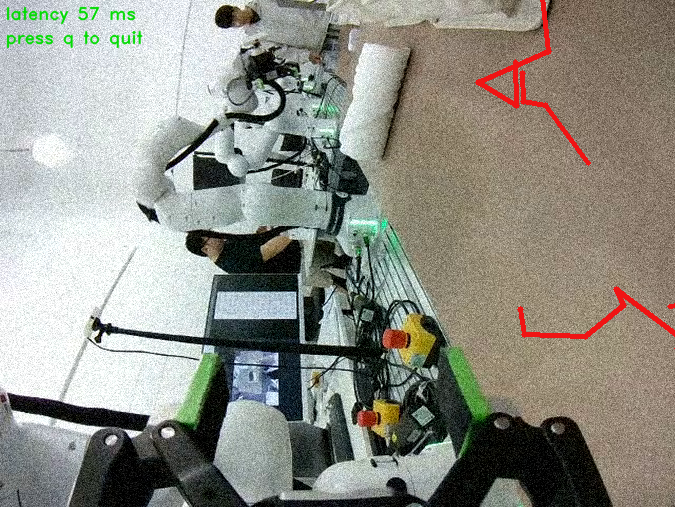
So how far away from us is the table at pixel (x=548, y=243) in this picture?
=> 26.2 cm.
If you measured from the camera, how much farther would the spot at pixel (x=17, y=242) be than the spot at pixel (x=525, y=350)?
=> 318.6 cm.
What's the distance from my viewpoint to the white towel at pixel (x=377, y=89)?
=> 59.8 cm.
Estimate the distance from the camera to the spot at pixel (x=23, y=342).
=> 255.5 cm.
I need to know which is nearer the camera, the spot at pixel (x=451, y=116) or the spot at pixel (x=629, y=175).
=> The spot at pixel (x=629, y=175).
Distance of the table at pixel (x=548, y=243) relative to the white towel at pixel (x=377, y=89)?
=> 44.5 cm.
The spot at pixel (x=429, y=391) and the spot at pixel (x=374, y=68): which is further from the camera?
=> The spot at pixel (x=429, y=391).
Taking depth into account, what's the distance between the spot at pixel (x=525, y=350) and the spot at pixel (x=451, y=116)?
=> 29.5 cm.
